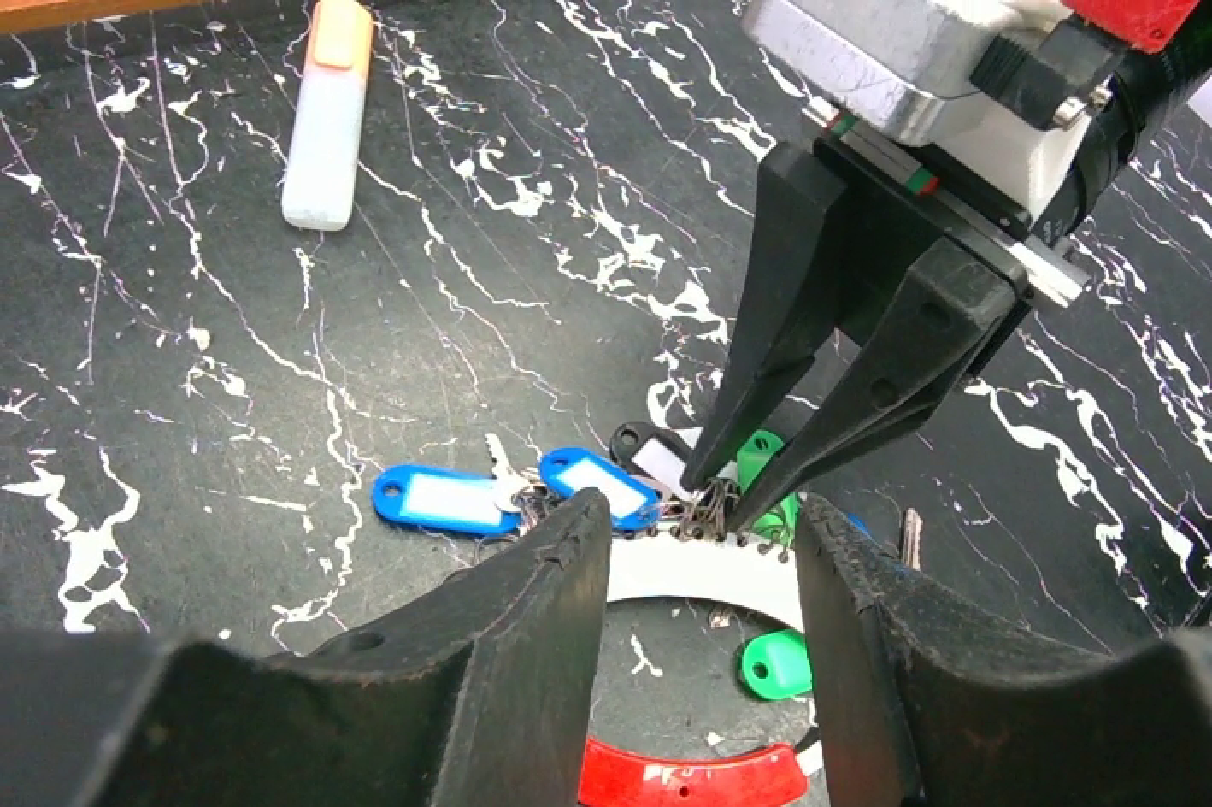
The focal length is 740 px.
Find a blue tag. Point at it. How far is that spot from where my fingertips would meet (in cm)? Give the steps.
Where the fingertips would meet: pixel (699, 505), depth ≈ 14.9 cm
Blue tag: pixel (424, 496), depth ≈ 24.2 cm
Ahead = object depth − fingertip depth = 24.2 − 14.9 = 9.3 cm
Right of the fingertips ≈ -9.2 cm
Down from the fingertips ≈ 0.8 cm
Total distance = √(ahead² + right² + down²) = √(9.3² + (-9.2)² + 0.8²) = 13.1 cm
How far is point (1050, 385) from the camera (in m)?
0.373
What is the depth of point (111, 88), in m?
0.278
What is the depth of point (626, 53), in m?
0.383
